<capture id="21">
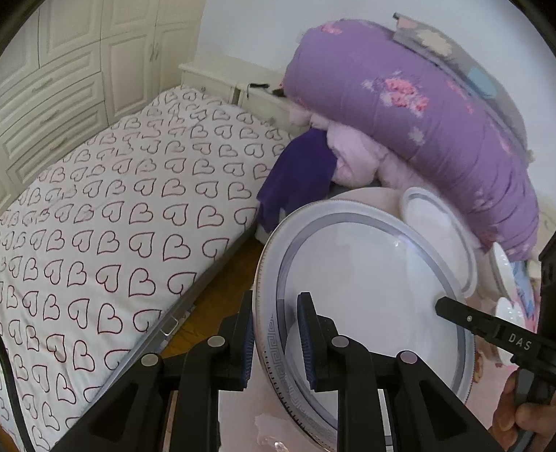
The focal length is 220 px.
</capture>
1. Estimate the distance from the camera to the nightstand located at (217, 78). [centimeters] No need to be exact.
About 110 centimetres from the camera.
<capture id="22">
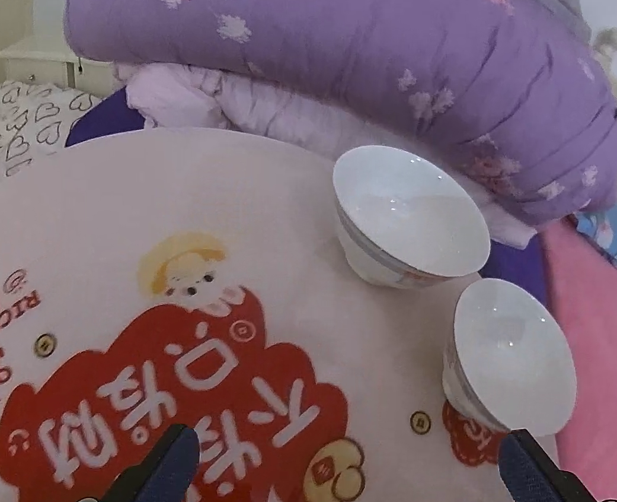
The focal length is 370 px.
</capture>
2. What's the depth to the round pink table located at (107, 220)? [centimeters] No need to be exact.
Maybe 31 centimetres.
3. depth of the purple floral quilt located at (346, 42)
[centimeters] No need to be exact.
Approximately 49 centimetres.
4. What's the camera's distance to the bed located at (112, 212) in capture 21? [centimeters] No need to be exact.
68 centimetres from the camera.
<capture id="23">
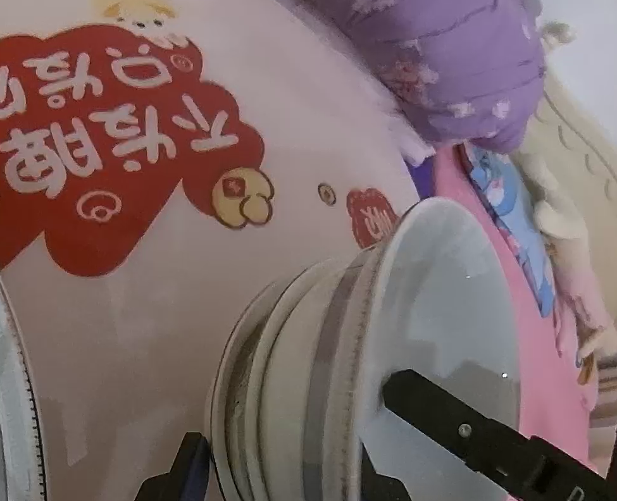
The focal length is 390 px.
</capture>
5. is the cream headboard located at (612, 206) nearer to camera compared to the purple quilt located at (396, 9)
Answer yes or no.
No
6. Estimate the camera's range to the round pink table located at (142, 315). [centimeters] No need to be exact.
The depth is 19 centimetres.
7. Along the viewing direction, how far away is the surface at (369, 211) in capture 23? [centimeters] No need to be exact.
36 centimetres or so.
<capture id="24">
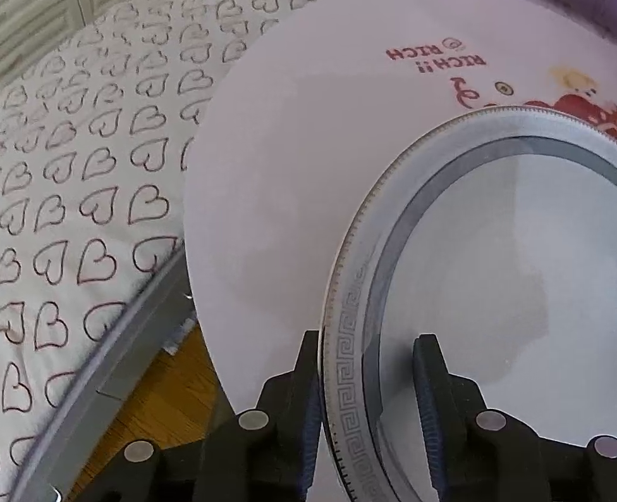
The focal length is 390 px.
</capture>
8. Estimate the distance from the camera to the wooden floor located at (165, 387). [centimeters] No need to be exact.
Roughly 97 centimetres from the viewpoint.
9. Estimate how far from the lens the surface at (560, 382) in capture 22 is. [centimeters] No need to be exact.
The depth is 25 centimetres.
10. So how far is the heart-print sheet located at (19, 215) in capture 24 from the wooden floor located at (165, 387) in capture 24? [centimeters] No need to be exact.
55 centimetres or so.
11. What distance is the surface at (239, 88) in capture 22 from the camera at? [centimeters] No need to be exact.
That's 66 centimetres.
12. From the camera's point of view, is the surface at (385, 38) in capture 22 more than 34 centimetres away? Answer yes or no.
Yes
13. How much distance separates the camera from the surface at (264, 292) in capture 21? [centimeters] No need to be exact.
It's 12 centimetres away.
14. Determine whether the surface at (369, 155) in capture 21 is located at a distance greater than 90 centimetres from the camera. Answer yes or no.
No
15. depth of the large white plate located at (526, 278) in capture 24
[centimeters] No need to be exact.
I'd say 14 centimetres.
